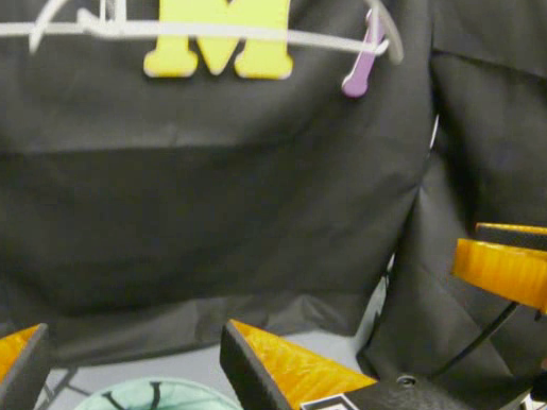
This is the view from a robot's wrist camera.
As far as I can tell, the spot at (x=206, y=89) is 630 millimetres from the camera.
As far as I can tell, the spot at (x=141, y=343) is 971 millimetres from the camera.
As far as I can tell, the spot at (x=89, y=328) is 896 millimetres from the camera.
As far as I can tell, the spot at (x=65, y=163) is 552 millimetres from the camera.
As far as I can tell, the spot at (x=69, y=346) is 877 millimetres from the camera.
As far as I can tell, the spot at (x=354, y=109) is 859 millimetres from the camera.
Along the camera's viewing axis, the spot at (x=54, y=149) is 526 millimetres out.
